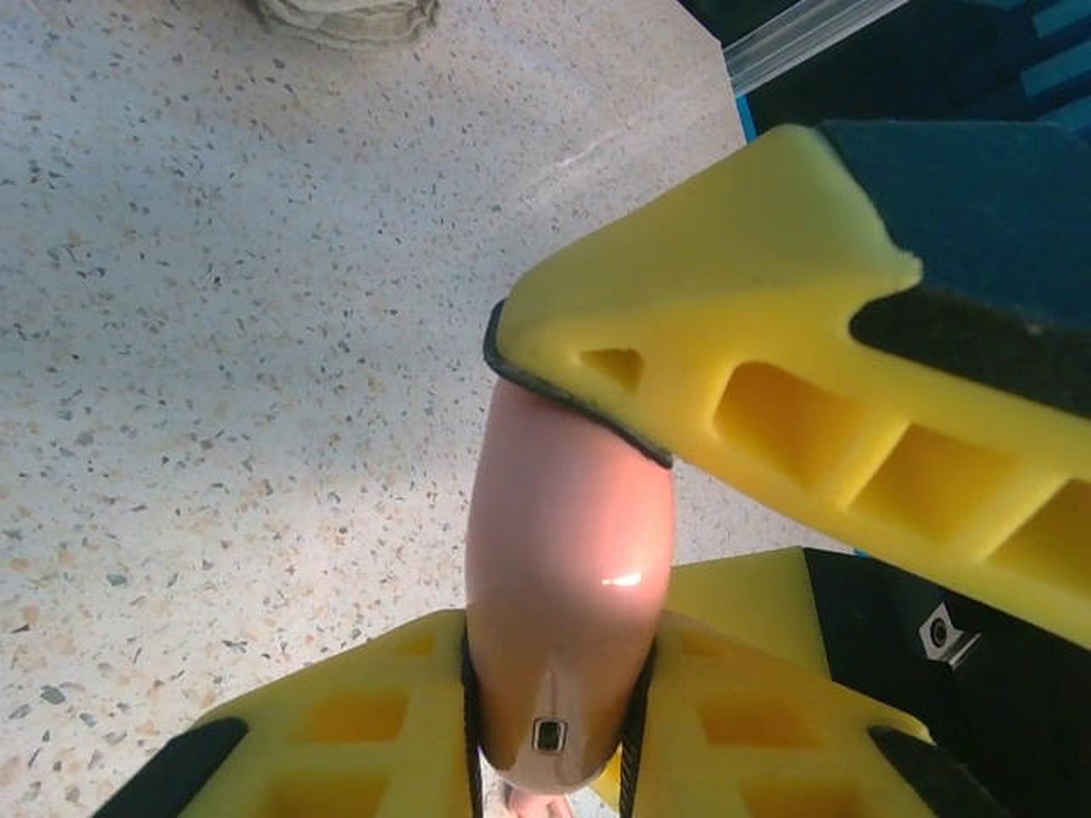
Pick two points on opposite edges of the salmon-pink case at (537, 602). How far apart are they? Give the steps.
Real size ≈ 2.0 cm
Edges: (465, 589), (656, 624)
Size in the image = √((656 − 465)² + (624 − 589)²) = 194 px
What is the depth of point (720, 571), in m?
0.127
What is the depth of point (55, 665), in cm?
14.6
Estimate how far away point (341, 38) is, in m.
0.237
